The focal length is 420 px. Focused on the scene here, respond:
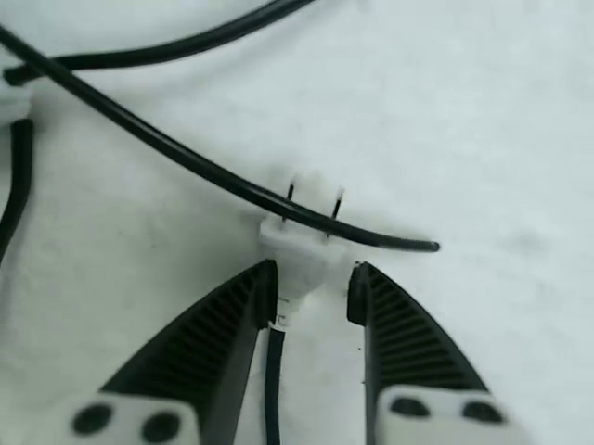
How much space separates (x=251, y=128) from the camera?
0.108 metres

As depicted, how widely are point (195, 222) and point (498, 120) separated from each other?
0.085 metres

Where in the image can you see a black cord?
(187, 158)

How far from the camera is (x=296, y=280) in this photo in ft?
0.409

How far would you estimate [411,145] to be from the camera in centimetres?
10.8

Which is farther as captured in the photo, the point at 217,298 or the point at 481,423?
the point at 217,298

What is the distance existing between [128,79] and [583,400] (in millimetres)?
183

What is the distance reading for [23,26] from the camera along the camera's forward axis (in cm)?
9.7

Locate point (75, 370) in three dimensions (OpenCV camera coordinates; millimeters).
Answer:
(-77, 55, 152)

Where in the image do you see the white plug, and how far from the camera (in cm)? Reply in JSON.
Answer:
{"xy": [299, 239], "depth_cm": 11.9}

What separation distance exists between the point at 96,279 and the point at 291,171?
7.1 cm

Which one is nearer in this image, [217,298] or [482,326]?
[217,298]

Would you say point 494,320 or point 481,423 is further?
point 494,320

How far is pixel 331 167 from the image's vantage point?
0.368ft

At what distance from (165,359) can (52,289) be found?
65 millimetres

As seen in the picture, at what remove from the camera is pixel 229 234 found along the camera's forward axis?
0.122 meters

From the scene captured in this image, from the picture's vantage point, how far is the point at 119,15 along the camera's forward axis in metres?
0.096

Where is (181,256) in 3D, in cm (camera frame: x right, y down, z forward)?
(-3.3, 1.2, 12.7)

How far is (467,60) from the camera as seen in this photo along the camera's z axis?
98mm
